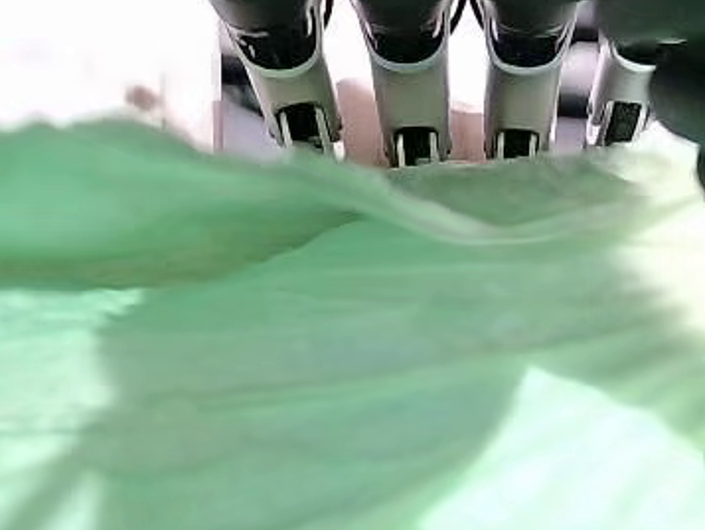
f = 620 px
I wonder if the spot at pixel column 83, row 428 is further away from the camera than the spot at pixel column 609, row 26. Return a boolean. True
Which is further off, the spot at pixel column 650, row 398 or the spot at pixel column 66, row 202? The spot at pixel column 66, row 202
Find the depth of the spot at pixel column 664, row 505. 9.8 cm
